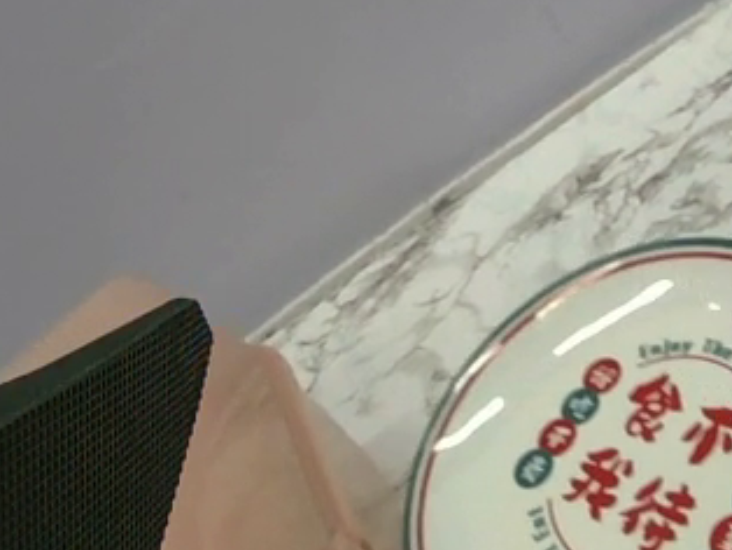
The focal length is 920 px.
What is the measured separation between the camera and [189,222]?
73.9 cm

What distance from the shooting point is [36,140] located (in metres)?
0.683

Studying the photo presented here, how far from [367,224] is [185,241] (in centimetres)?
14.3

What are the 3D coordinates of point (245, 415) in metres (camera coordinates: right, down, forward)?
(-0.054, 0.065, 0.443)

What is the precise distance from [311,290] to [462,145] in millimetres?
172

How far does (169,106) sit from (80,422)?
59.0 cm

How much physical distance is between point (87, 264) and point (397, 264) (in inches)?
9.46

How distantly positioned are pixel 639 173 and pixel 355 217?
0.248 meters

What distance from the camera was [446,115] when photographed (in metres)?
0.710

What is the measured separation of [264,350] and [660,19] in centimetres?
40.5

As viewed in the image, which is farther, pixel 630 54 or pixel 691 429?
pixel 630 54

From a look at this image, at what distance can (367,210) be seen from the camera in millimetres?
753

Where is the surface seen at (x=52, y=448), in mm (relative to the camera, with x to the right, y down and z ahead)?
(-35, 19, 110)

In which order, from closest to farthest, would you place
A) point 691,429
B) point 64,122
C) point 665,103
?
point 691,429
point 665,103
point 64,122

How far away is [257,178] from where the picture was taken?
0.724 meters

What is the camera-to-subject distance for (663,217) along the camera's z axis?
563 millimetres

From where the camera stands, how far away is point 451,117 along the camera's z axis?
2.338ft

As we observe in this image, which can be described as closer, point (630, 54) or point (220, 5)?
point (220, 5)

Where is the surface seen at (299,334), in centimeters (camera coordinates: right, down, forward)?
(-5.0, 4.6, 74.5)

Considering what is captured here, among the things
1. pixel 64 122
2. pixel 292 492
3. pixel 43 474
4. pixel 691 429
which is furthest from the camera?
pixel 64 122

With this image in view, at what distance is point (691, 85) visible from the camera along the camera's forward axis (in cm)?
62.3

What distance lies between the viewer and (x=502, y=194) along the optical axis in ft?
2.251

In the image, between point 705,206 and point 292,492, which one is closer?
point 292,492
